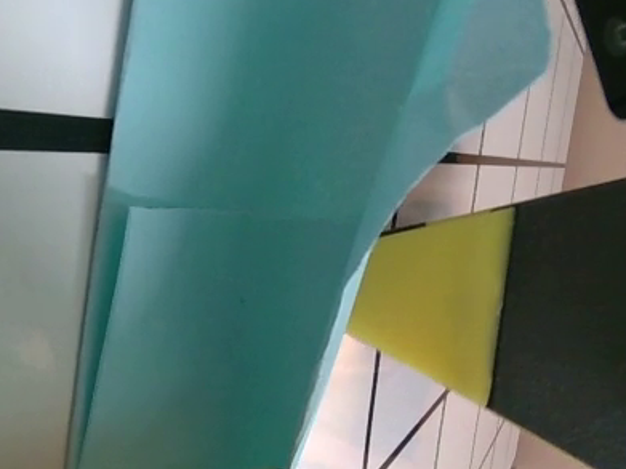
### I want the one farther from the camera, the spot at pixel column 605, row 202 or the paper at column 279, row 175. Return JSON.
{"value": "spot at pixel column 605, row 202"}

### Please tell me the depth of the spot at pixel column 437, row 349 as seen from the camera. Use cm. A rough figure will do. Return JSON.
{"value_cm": 12}

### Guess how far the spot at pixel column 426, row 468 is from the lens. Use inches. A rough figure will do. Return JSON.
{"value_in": 10}

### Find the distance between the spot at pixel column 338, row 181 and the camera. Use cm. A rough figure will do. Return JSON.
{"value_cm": 10}

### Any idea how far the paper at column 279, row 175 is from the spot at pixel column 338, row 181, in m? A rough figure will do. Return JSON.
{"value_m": 0.01}

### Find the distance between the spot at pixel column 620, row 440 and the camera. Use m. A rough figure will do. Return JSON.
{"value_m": 0.11}

